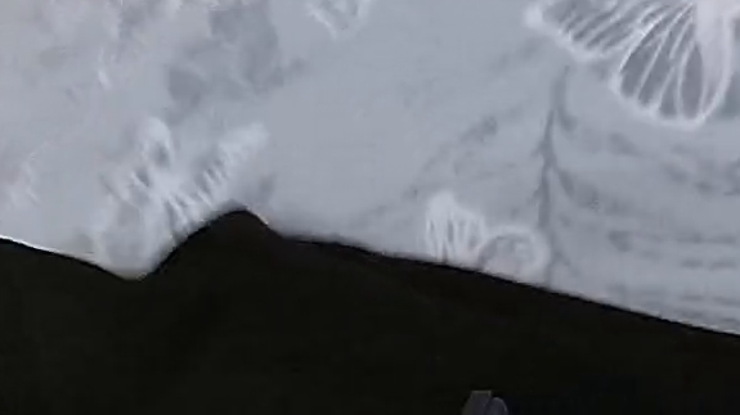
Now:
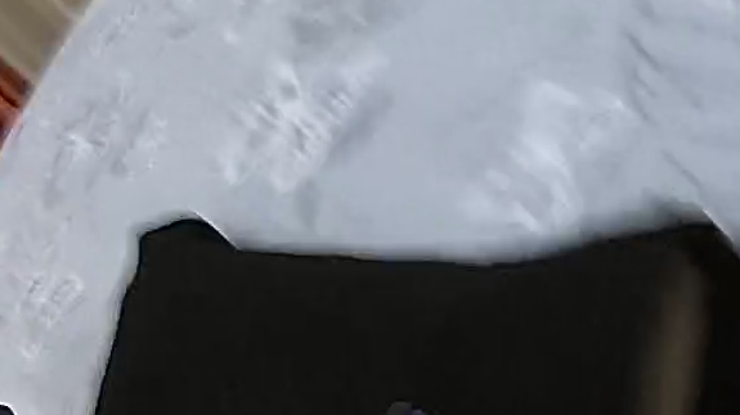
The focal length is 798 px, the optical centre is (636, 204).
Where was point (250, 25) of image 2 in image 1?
[125, 66]
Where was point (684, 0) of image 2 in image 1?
[604, 104]
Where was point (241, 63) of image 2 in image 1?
[114, 110]
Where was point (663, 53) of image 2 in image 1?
[579, 170]
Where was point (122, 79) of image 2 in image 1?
out of view
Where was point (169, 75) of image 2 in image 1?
[41, 110]
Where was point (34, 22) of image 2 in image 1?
out of view
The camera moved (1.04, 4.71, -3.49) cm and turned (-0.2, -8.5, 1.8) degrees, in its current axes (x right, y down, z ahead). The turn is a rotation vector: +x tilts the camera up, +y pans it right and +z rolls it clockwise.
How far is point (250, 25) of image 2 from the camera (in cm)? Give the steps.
Same point in image 1: (125, 66)
Lens distortion: too large to triangulate
Depth by eye ≈ 53.2 cm
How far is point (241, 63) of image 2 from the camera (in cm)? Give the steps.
Same point in image 1: (114, 110)
Lens distortion: too large to triangulate
Depth by eye ≈ 50.1 cm
